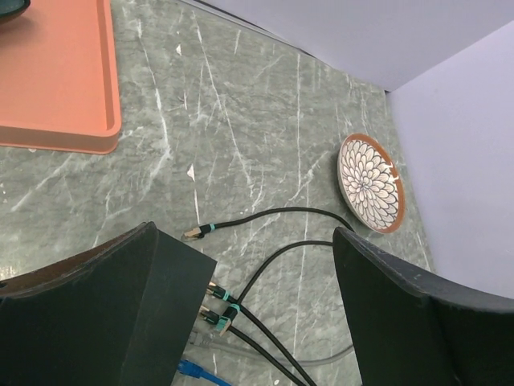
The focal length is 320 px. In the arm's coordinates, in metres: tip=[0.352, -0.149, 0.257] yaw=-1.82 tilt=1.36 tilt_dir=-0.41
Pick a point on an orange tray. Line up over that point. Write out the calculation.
Orange tray: pixel (59, 96)
Where the gripper would land: (115, 288)
Gap right in the image ~ -0.100 m
Gap up in the image ~ 0.189 m
Image right, in the arm's axes = (cos(yaw), sin(yaw)) = (cos(-1.82), sin(-1.82)) = (-0.247, -0.969)
Image up, in the arm's axes = (-sin(yaw), cos(yaw)) = (0.969, -0.247)
Move = gap right * image right + gap up * image up = -0.100 * (-0.247, -0.969) + 0.189 * (0.969, -0.247) = (0.208, 0.050) m
New position = tip + move = (0.352, -0.149) + (0.208, 0.050) = (0.560, -0.099) m
Distance to move = sqrt(0.208**2 + 0.050**2) = 0.214 m
Lined up before the move (within 0.02 m)? 0.214 >= 0.02, so no
